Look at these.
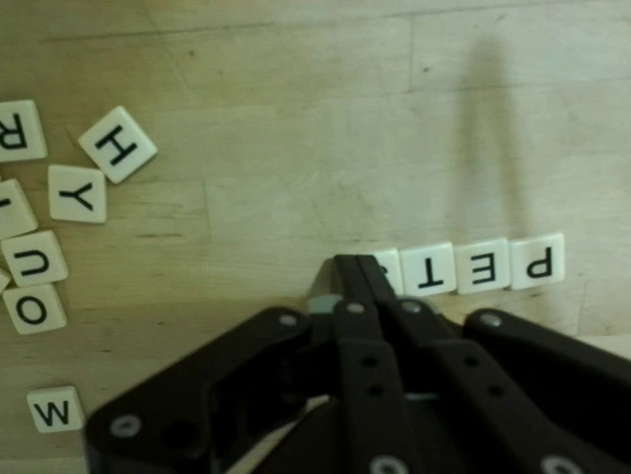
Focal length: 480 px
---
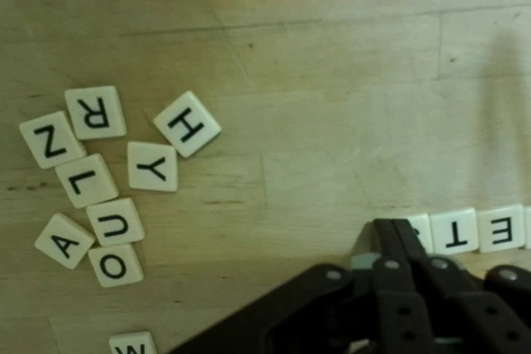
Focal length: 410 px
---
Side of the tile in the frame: left.
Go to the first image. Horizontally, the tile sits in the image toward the left.
